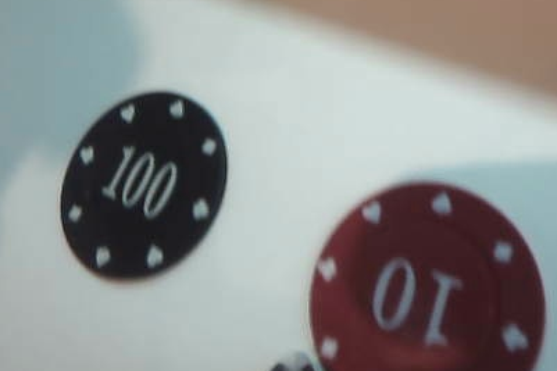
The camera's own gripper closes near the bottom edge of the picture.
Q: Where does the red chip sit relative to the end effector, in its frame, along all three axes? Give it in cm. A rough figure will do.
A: right 2 cm, up 0 cm and forward 1 cm
